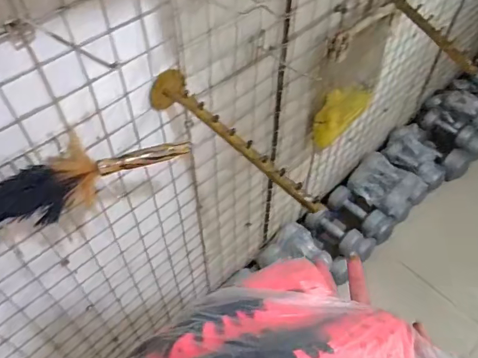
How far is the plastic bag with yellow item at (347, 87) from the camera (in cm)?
102.6
